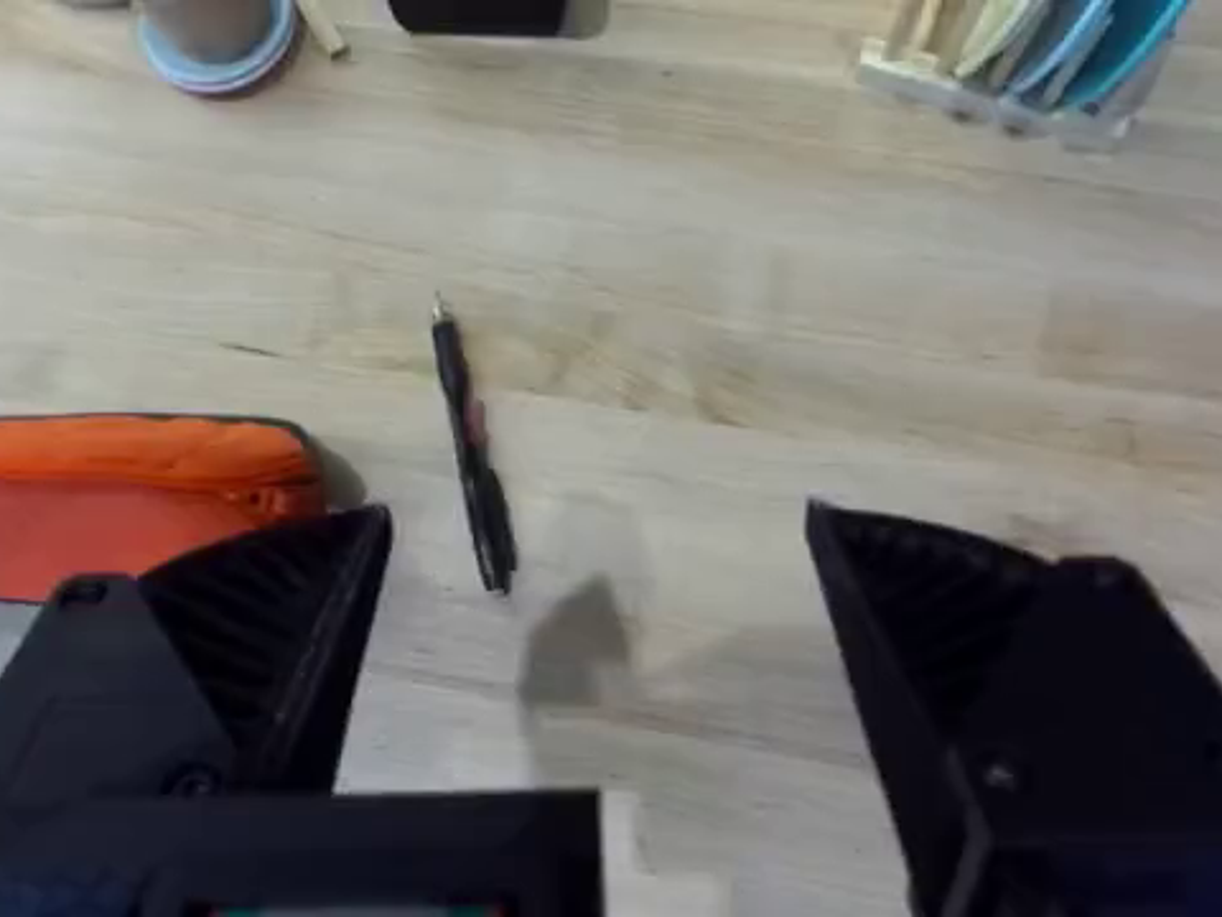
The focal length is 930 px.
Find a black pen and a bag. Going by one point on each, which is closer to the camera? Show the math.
Black pen: pixel (477, 459), depth ~ 42.0 cm
Bag: pixel (44, 497), depth ~ 35.3 cm
Depths: 35.3 < 42.0
Closer: bag
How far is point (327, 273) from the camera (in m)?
0.45
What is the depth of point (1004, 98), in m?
0.43
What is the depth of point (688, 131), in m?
0.46
